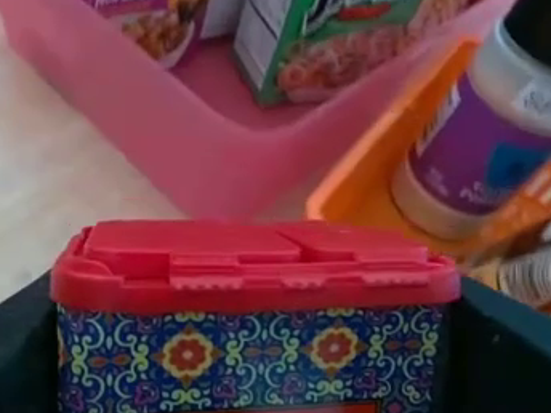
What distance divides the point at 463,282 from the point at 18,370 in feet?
0.238

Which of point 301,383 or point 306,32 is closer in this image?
point 301,383

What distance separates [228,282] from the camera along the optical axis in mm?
67

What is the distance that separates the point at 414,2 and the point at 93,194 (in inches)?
6.85

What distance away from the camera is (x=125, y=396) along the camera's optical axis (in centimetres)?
6.6

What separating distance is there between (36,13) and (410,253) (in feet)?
0.641

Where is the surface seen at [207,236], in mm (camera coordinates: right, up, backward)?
(-12, -5, -87)

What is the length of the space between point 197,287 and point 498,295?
0.052m

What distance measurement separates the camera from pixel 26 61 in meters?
0.242

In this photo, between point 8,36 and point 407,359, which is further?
point 8,36

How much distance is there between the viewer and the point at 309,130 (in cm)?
18.8

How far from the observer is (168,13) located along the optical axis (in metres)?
0.233

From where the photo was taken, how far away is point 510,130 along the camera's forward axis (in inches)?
7.72

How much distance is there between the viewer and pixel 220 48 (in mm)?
289

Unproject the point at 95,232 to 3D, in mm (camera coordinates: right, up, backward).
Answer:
(-29, -4, -82)

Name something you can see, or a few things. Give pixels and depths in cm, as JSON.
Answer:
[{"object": "red-lidded spice tin", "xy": [250, 333], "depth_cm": 6.9}, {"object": "pink tray", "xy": [165, 109], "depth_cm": 17.9}]

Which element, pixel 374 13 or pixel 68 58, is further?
pixel 374 13

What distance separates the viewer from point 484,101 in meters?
0.197
